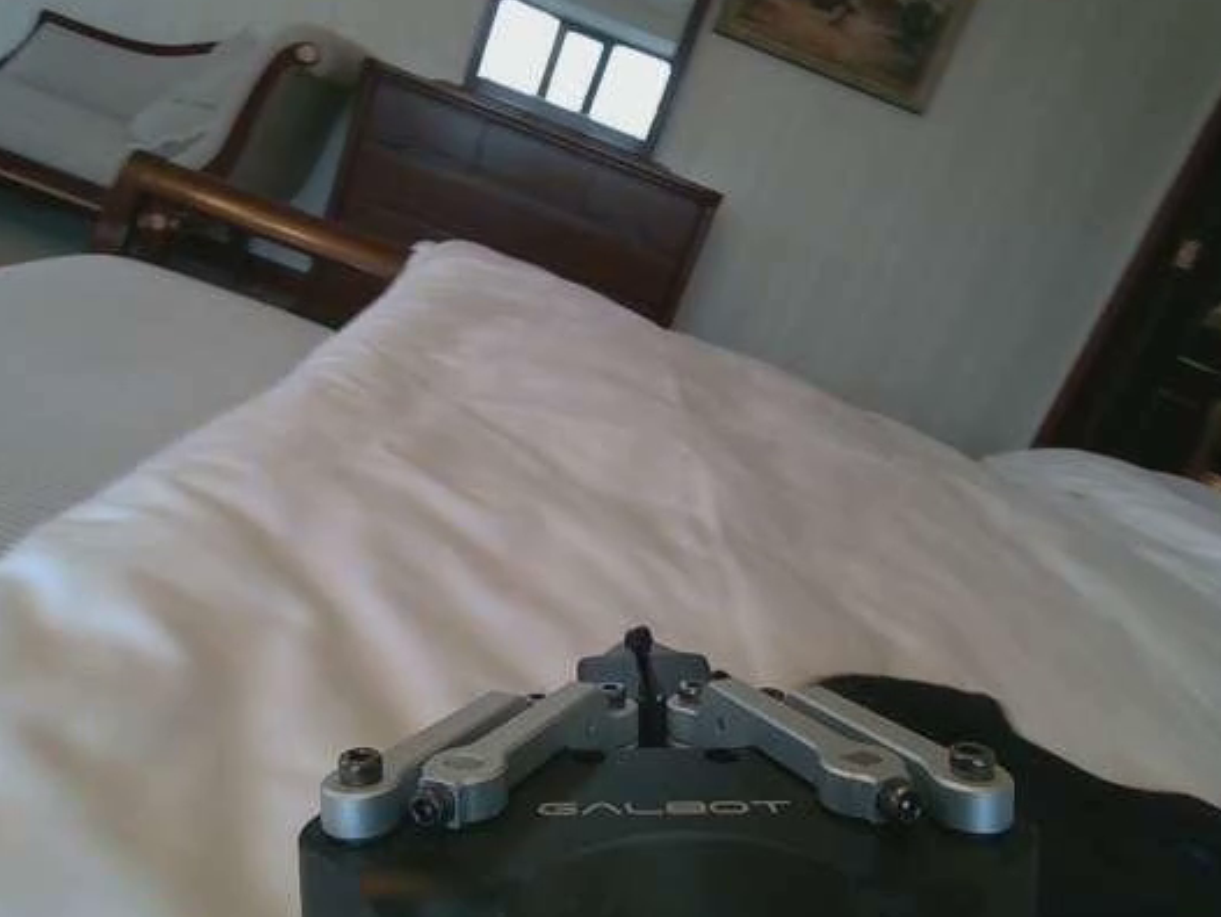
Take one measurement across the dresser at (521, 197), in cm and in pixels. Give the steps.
Real size ≈ 112.7 cm
Edge pixels: (346, 141), (698, 254)
Size in pixels = sqrt((698 - 346)^2 + (254 - 141)^2) = 370 px
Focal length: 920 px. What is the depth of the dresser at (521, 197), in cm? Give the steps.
Depth = focal length * real size / size in pixels = 920 * 112.7 / 370 = 280.2 cm
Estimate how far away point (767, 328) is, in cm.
343.2
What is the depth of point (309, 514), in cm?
41.2
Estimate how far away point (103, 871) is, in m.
0.205
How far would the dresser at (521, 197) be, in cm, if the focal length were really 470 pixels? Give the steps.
Depth = focal length * real size / size in pixels = 470 * 112.7 / 370 = 143.2 cm
